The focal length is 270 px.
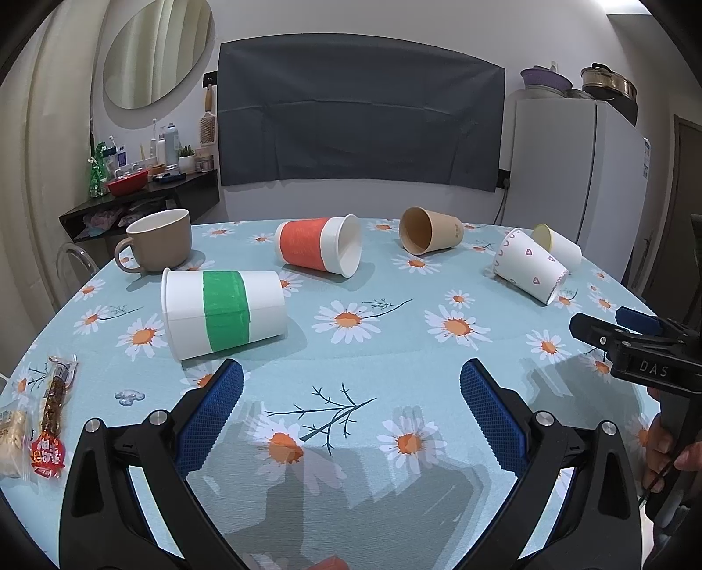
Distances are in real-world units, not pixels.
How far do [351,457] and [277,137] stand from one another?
1.005 meters

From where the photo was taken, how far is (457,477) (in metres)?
0.118

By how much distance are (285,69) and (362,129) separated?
37.4 cm

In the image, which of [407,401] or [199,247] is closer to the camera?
[407,401]

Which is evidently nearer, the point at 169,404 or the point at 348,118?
the point at 169,404

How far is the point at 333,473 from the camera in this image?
12.3cm

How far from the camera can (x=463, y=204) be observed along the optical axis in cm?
106.7

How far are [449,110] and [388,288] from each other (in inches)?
37.37

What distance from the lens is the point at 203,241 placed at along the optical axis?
1.328 feet

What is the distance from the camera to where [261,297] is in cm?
18.7

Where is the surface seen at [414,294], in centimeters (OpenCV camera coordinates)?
(7.0, 1.0, 28.8)

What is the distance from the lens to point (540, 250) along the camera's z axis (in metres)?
0.275

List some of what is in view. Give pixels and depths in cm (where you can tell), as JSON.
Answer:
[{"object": "brown cup", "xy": [428, 237]}, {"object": "tan mug", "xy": [160, 241], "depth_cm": 28.1}, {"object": "yellow-rimmed cup", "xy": [557, 248], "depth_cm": 33.9}, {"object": "orange cup", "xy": [318, 246], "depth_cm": 28.2}, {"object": "cluttered shelf", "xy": [141, 193], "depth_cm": 64.5}, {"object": "green-banded cup", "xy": [224, 311], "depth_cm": 17.0}]

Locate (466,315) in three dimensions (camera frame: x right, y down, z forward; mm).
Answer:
(118, 31, 257)

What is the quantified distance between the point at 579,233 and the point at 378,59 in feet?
3.095

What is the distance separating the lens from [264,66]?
707 mm

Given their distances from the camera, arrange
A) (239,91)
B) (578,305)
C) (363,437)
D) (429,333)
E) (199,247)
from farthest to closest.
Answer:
(239,91) > (199,247) > (578,305) > (429,333) > (363,437)

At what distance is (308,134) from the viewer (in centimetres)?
86.4
